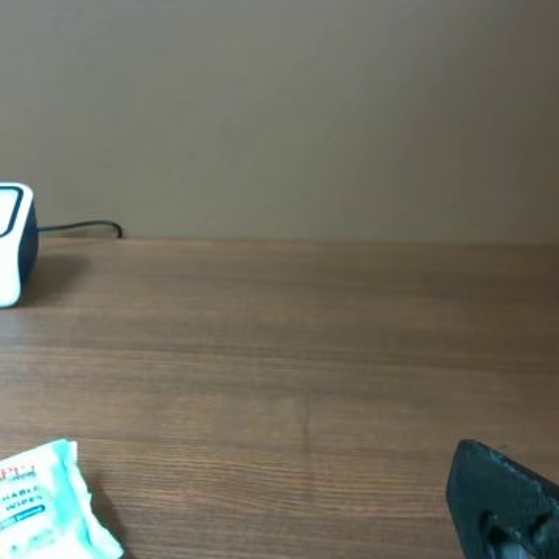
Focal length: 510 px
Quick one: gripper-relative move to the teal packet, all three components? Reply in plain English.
3.5 inches to the left, 5.5 inches down and 4.1 inches forward to get there.
